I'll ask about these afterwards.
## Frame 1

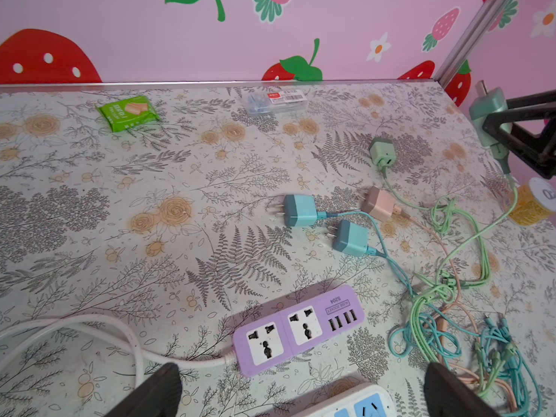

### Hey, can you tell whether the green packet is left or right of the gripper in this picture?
Left

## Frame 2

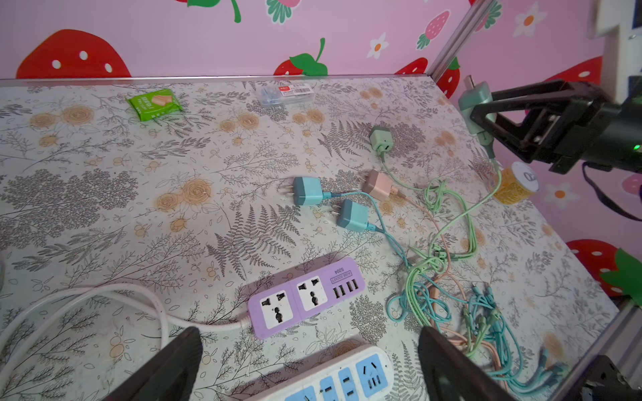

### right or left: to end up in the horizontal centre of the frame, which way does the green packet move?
Right

